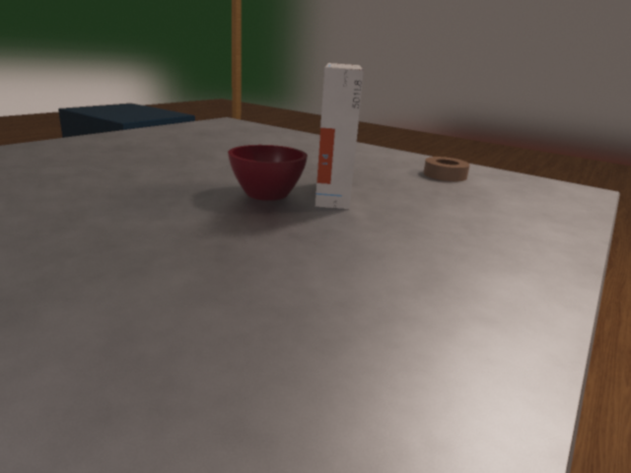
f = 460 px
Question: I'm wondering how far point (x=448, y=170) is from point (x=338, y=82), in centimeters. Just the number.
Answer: 24

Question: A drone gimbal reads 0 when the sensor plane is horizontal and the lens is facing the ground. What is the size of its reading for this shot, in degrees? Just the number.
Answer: 67

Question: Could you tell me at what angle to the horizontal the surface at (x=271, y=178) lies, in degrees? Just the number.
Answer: 69

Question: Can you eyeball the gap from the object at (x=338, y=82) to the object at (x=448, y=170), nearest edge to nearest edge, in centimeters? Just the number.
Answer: 13

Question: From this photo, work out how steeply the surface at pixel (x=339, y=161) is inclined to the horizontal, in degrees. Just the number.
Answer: 90

